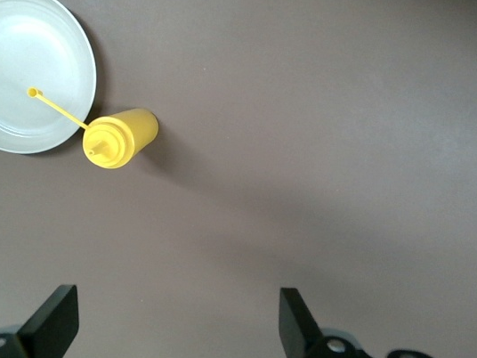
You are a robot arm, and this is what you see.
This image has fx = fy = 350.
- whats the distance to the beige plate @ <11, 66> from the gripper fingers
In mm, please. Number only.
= 400
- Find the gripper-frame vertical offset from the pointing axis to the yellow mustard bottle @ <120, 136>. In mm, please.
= up by 72
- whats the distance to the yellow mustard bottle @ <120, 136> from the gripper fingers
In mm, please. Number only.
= 178
